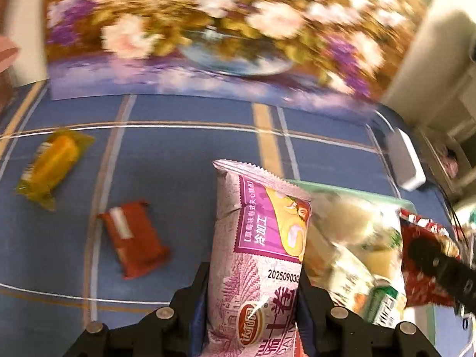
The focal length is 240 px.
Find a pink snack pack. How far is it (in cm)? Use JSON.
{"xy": [261, 212], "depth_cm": 10.0}
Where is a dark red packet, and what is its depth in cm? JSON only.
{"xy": [131, 231], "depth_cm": 20.2}
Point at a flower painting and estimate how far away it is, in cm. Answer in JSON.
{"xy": [308, 22], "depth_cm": 25.0}
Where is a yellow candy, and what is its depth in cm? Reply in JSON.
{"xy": [64, 146], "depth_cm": 20.6}
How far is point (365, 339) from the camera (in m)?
0.062
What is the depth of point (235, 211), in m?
0.100
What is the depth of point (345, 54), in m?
0.292
